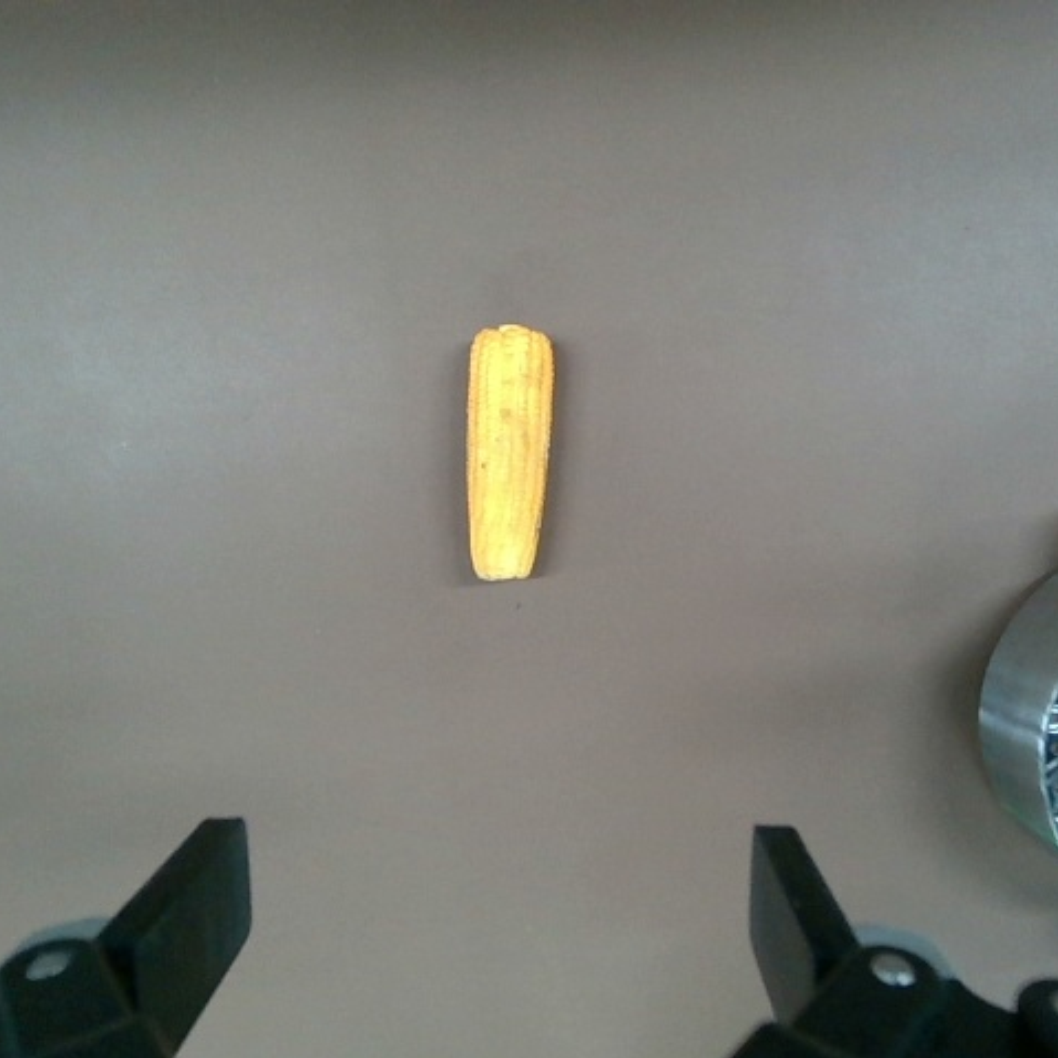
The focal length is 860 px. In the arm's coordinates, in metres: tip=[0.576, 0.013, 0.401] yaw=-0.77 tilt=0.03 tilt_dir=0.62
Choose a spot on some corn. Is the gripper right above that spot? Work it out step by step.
Corn: at (511, 358)
Spot straight below the gripper: (538, 573)
Offset right in the picture ~ -0.013 m
Offset up in the picture ~ 0.135 m
Picture right, in the arm's axes = (cos(yaw), sin(yaw)) = (cos(-0.77), sin(-0.77)) = (0.718, -0.696)
Picture up, in the arm's axes = (-sin(yaw), cos(yaw)) = (0.696, 0.718)
Move = offset right * picture right + offset up * picture up = -0.013 * (0.718, -0.696) + 0.135 * (0.696, 0.718) = (0.085, 0.106) m
Target = tip + move = (0.576, 0.013) + (0.085, 0.106) = (0.661, 0.119) m
Length of the move = sqrt(0.085**2 + 0.106**2) = 0.136 m
Lined up (within 0.02 m)? 0.136 >= 0.02, so no
